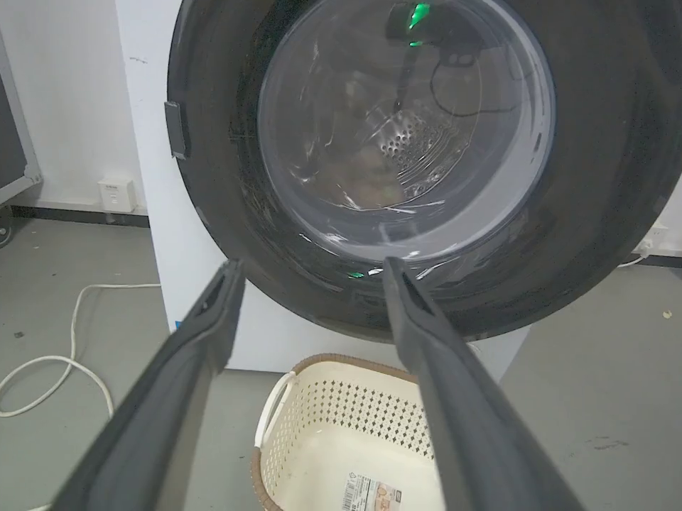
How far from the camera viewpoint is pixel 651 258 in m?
1.21

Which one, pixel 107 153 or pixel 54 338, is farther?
pixel 107 153

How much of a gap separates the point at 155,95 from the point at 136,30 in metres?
0.07

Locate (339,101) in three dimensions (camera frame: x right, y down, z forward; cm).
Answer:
(-0.3, -19.5, 43.5)

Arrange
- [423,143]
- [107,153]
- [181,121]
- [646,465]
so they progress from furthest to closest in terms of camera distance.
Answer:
[107,153]
[646,465]
[423,143]
[181,121]

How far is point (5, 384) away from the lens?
0.59 meters

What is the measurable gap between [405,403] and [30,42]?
1.24m

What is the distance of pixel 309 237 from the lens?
488 mm

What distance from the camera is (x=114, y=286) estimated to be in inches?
33.42

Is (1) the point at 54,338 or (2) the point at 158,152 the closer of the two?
(2) the point at 158,152

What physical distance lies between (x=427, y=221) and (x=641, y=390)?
0.67 m

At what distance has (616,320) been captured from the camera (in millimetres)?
952

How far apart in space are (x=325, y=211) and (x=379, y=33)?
23.4 cm

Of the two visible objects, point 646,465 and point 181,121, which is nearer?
point 181,121

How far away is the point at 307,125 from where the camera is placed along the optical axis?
445 millimetres

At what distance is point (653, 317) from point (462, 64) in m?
1.00

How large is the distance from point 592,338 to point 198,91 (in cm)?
101.3

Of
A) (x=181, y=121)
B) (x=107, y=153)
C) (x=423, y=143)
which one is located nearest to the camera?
(x=181, y=121)

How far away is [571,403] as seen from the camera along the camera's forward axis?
0.72 metres

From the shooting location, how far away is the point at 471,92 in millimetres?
424

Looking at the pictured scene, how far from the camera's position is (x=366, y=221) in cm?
51.8

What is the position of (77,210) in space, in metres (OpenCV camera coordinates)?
(-0.870, -0.148, 1.068)

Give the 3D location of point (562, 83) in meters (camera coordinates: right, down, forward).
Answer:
(0.233, -0.182, 0.367)
